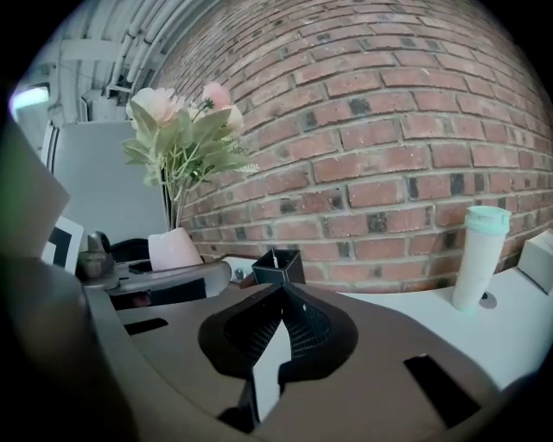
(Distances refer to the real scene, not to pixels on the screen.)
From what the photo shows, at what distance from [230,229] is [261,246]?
0.13 m

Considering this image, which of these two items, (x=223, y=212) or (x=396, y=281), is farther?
(x=223, y=212)

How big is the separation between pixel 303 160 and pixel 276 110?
0.14m

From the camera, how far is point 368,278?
0.25 m

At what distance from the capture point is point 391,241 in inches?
8.57

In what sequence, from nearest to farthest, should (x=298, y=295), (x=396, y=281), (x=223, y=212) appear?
(x=298, y=295) → (x=396, y=281) → (x=223, y=212)

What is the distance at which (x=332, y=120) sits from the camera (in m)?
0.21

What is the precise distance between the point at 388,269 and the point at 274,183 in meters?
0.33

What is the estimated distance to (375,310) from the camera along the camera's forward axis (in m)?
0.06

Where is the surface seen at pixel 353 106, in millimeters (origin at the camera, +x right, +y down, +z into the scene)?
(144, -221, 187)

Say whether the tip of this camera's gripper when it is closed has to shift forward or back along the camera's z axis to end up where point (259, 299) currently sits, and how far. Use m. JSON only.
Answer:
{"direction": "back", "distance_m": 0.030}

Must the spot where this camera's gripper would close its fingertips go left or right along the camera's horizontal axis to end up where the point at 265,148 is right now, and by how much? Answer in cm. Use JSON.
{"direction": "left", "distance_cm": 2.8}

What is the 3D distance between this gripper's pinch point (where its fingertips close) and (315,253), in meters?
0.22

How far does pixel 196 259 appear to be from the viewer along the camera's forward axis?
105 mm

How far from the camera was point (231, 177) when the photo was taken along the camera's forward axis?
1.178 feet

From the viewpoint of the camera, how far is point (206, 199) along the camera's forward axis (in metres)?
0.44

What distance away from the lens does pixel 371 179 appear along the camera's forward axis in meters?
0.21

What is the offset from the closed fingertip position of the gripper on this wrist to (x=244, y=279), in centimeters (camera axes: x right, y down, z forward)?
(-7.1, 8.0, 16.3)

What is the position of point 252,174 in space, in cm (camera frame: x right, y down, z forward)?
(-7.1, -11.6, 32.5)

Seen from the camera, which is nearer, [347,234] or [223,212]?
[347,234]

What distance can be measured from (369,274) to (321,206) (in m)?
0.19

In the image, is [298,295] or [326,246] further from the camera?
[326,246]

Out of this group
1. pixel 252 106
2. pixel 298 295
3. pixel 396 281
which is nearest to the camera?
pixel 298 295

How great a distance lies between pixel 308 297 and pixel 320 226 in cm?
21.6

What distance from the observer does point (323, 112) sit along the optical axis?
0.708 ft

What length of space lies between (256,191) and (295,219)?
12.7cm

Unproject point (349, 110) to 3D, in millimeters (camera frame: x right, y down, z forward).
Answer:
(136, -213, 194)
